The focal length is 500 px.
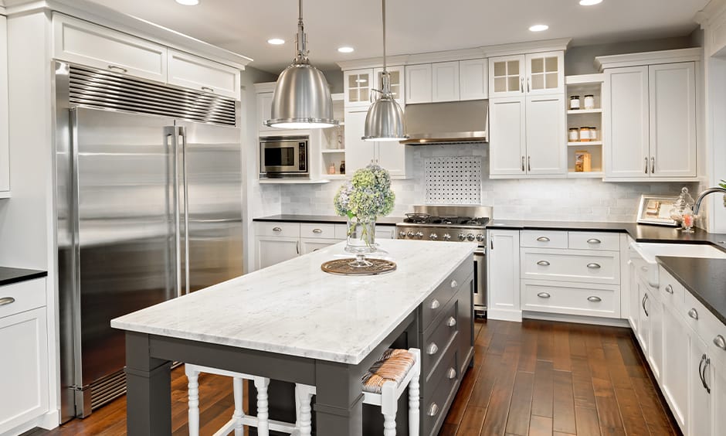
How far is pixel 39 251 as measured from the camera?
293cm

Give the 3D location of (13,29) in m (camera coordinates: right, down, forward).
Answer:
(-2.05, -1.10, 2.94)

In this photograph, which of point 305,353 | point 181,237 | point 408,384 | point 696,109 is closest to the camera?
point 305,353

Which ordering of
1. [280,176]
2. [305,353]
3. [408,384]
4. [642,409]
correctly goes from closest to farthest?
[305,353] < [408,384] < [642,409] < [280,176]

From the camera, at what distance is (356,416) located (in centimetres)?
154

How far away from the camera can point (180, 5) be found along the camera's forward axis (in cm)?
376

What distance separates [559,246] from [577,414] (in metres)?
2.05

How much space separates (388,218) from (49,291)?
3557mm

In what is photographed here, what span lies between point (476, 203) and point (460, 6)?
2296mm

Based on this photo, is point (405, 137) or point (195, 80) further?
point (195, 80)

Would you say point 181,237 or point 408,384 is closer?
point 408,384

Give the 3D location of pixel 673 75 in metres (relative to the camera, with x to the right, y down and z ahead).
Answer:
(2.78, -1.28, 4.50)

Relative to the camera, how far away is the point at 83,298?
9.84 feet

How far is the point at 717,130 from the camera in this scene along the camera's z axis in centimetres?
406

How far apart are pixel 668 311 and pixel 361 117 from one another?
3688 mm

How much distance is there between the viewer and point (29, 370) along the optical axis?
2789 millimetres

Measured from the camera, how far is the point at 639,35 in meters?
4.71

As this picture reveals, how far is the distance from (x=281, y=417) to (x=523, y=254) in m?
3.10

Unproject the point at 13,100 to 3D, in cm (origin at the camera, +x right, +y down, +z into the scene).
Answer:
(-207, -69, 298)

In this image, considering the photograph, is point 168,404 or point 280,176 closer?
point 168,404

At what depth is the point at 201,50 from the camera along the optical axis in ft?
13.2

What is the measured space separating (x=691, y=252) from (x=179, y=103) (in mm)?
4004

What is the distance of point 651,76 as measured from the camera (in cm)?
457
